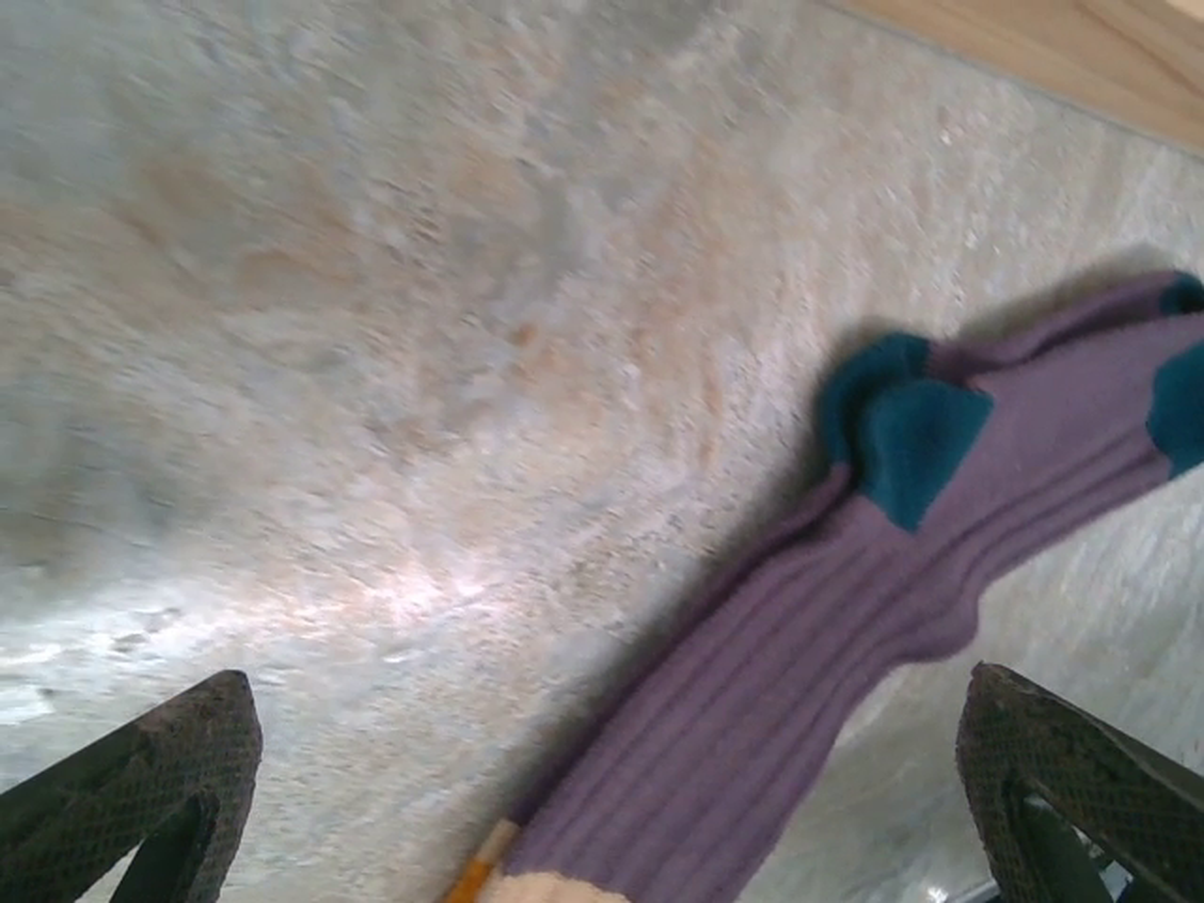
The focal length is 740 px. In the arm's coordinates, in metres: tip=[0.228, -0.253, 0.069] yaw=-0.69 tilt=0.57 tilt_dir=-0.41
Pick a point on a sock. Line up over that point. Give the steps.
Sock: at (984, 471)
Where the gripper would land: (442, 535)
Offset right in the picture: about 0.159 m
Offset up in the picture: about -0.014 m, after correcting for the viewing angle (in raw pixels, the point is above the landing spot)
Picture right, in the arm's axes = (cos(yaw), sin(yaw)) = (cos(-0.69), sin(-0.69)) = (0.771, -0.637)
Picture up, in the arm's axes = (-sin(yaw), cos(yaw)) = (0.637, 0.771)
Move = offset right * picture right + offset up * picture up = 0.159 * (0.771, -0.637) + (-0.014) * (0.637, 0.771) = (0.114, -0.112) m
New position = tip + move = (0.228, -0.253) + (0.114, -0.112) = (0.342, -0.365) m
Length of the move = sqrt(0.114^2 + (-0.112)^2) = 0.160 m
Lined up before the move (within 0.02 m)? 0.160 >= 0.02, so no
